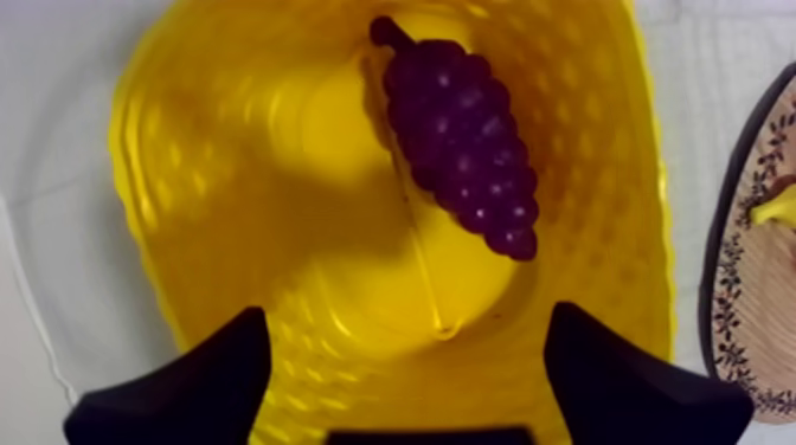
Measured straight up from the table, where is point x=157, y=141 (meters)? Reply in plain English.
It's 0.088 m up.
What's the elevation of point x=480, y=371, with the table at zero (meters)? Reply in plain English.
It's 0.030 m up.
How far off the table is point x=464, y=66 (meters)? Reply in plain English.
Its height is 0.054 m.
